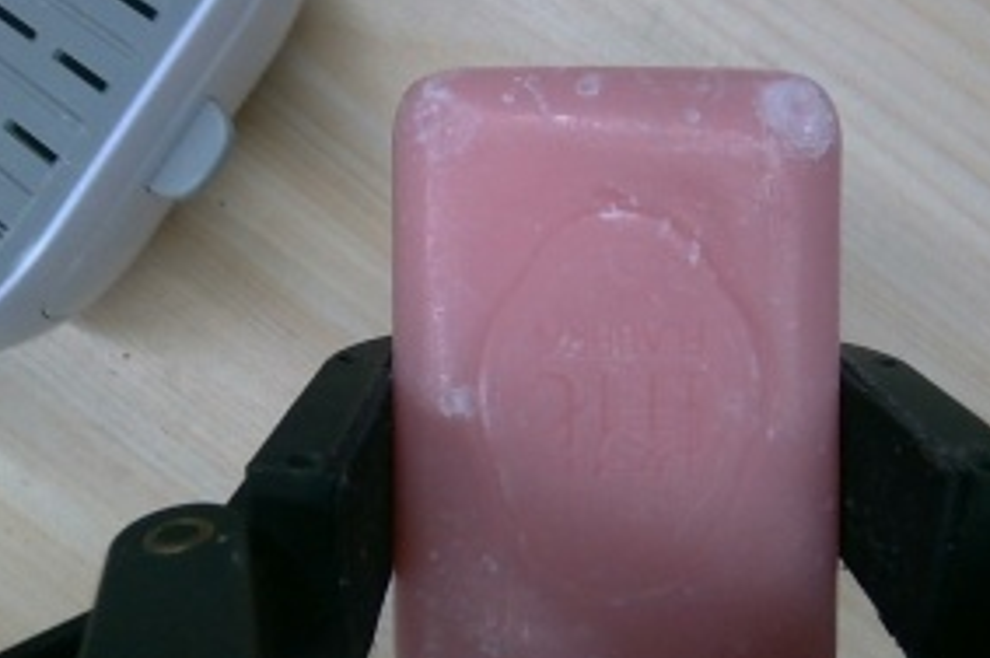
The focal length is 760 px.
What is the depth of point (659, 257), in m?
0.082
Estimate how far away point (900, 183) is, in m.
0.184
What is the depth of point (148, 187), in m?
0.132
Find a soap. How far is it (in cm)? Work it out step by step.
Pixel: (617, 197)
Edge pixels: (393, 391), (837, 391)
Span in pixels = 837 - 393 = 444 px
Actual span: about 5.0 cm
Depth = focal length * actual span / span in pixels = 760 * 5.0 / 444 = 8.6 cm
